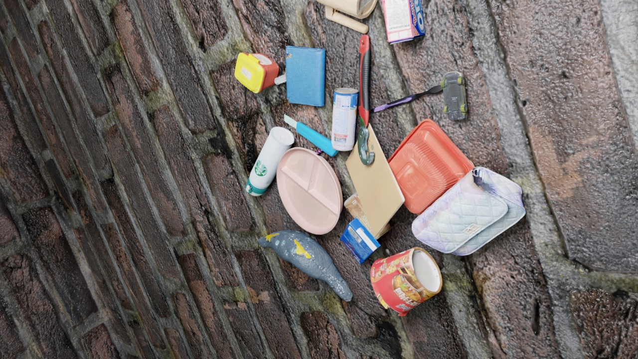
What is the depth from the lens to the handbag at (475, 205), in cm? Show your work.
Edges: (433, 248), (512, 180)
True size across the view ≈ 19.8 cm
Size in the image = sqrt((512 - 433)^2 + (248 - 180)^2) = 104 px
Focal length ≈ 460 px
Depth = focal length * true size / size in the image = 460 * 19.8 / 104 = 87.6 cm
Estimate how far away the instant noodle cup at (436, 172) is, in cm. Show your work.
Edges: (404, 204), (463, 153)
True size across the view ≈ 16.2 cm
Size in the image = sqrt((463 - 404)^2 + (204 - 153)^2) = 78 px
Depth = focal length * true size / size in the image = 460 * 16.2 / 78 = 95.5 cm
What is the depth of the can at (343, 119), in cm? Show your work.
Edges: (346, 87), (341, 151)
True size across the view ≈ 14.4 cm
Size in the image = sqrt((346 - 341)^2 + (151 - 87)^2) = 64 px
Depth = focal length * true size / size in the image = 460 * 14.4 / 64 = 103.5 cm
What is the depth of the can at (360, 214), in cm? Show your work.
Edges: (348, 198), (384, 233)
True size across the view ≈ 12.1 cm
Size in the image = sqrt((384 - 348)^2 + (233 - 198)^2) = 50 px
Depth = focal length * true size / size in the image = 460 * 12.1 / 50 = 111.3 cm
